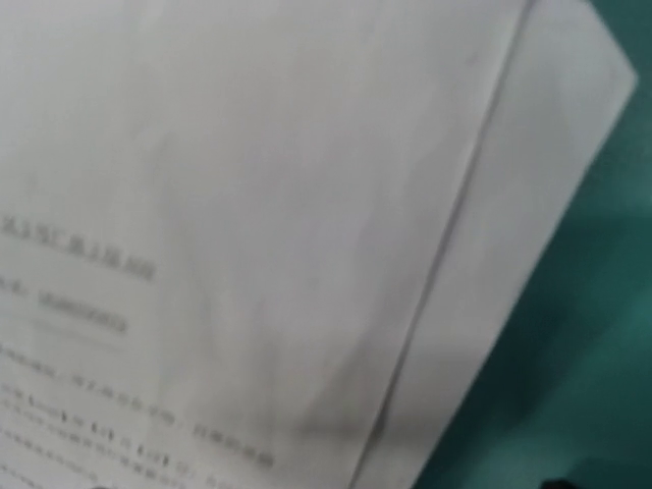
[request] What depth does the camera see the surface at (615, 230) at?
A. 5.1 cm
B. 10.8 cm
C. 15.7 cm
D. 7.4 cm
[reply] B
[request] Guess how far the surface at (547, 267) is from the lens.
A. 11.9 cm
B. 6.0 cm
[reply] A
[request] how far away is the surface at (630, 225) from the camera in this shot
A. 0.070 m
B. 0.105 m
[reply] B
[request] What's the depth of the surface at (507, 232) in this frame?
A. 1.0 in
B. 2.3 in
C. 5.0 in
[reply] C
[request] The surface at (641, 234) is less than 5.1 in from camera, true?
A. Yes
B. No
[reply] A
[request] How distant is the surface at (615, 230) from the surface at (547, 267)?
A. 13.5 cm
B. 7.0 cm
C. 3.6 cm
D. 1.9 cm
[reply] D
